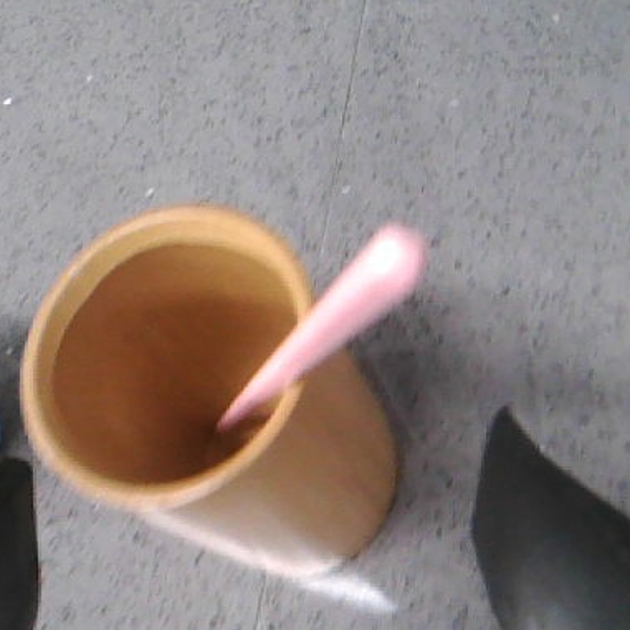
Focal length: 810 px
Question: What's the camera's distance to the cup at column 161, row 319?
Answer: 10.4 inches

Question: Would you mind estimating how wide the cup at column 161, row 319 is?
Answer: 3.1 inches

